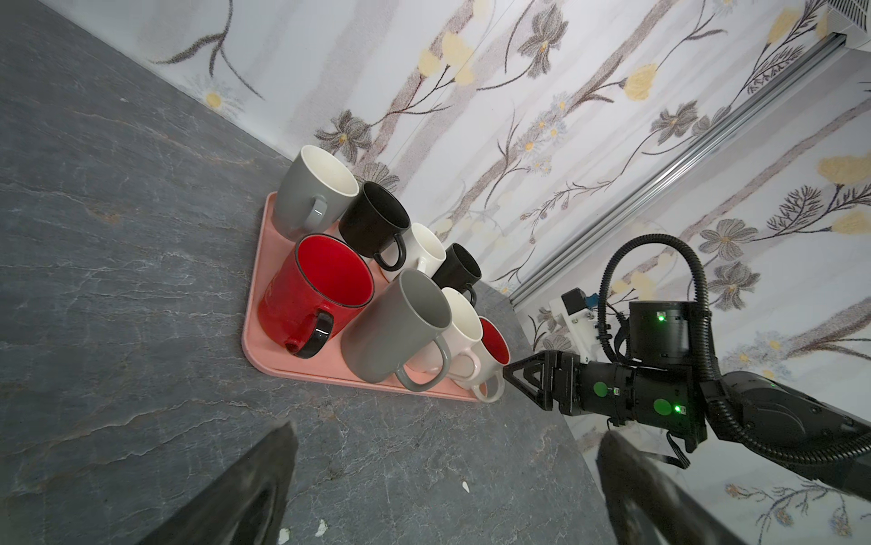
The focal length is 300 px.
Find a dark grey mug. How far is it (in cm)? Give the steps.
Position in the image: (403, 320)
Edges: (366, 381), (447, 300)
Size in pixels = √((447 - 366)² + (381 - 300)²) = 115 px
Physical size ≈ 13.0 cm
Distance from the camera = focal length × physical size / size in pixels = 300 × 13.0 / 115 = 33.9 cm
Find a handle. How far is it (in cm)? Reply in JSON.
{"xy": [413, 387], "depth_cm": 35.4}
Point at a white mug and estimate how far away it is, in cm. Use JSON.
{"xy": [457, 332], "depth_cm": 38.0}
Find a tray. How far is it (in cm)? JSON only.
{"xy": [325, 368], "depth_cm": 33.2}
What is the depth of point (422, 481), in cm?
33.6
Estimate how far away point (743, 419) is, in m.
0.270
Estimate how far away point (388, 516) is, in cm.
28.6
